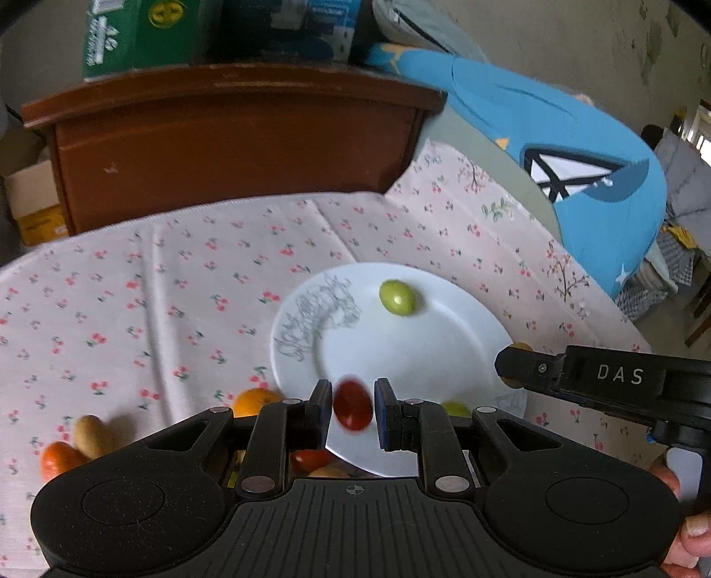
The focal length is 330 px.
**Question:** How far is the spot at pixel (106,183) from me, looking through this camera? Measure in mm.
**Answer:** 262 millimetres

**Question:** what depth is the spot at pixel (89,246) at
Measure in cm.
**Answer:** 26.3 centimetres

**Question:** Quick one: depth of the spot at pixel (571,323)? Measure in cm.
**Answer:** 28.9 centimetres

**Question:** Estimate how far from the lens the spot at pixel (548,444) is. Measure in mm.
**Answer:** 73 millimetres

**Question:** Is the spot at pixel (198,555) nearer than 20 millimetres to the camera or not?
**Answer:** no

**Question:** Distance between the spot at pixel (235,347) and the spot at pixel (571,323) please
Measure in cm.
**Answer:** 31.6 centimetres

